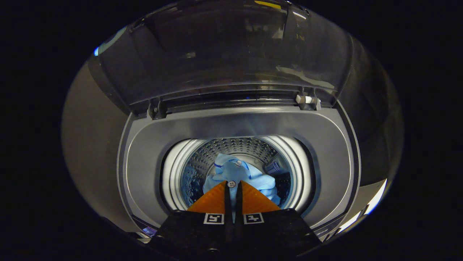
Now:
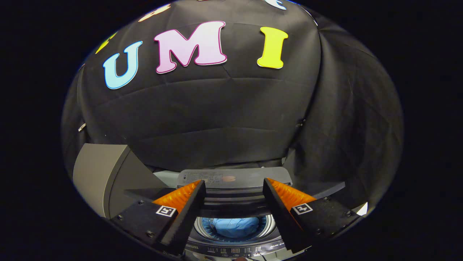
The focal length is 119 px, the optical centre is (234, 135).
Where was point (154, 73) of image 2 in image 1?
out of view
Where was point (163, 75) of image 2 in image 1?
out of view
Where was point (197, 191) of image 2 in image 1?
on the gripper
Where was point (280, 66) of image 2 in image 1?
out of view
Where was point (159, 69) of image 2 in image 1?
out of view
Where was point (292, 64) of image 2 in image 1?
out of view
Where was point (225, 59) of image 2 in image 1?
out of view
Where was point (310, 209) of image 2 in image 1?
on the gripper
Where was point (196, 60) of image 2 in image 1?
out of view
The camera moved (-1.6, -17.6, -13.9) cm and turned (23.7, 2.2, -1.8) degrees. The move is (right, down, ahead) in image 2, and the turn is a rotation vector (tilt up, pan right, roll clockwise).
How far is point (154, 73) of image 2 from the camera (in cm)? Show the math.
In image 1: out of view, so can't triangulate
Depth ≈ 42.2 cm
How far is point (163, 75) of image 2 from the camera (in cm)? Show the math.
In image 1: out of view, so can't triangulate
Depth ≈ 44.8 cm
